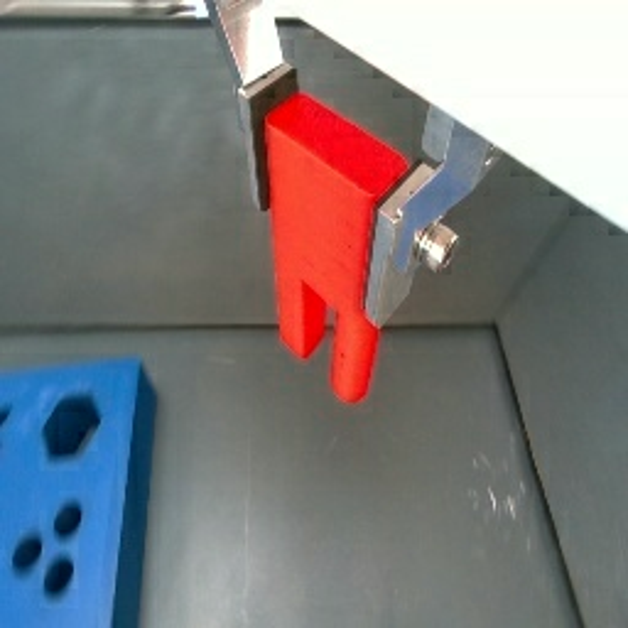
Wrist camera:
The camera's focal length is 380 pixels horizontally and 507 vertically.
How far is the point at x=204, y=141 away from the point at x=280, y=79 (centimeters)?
Looks like 25 centimeters.
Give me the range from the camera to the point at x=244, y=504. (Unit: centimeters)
About 32 centimeters.
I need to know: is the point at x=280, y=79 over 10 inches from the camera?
No
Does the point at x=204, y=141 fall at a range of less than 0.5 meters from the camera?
Yes
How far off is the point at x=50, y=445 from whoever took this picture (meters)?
Around 0.29 meters.
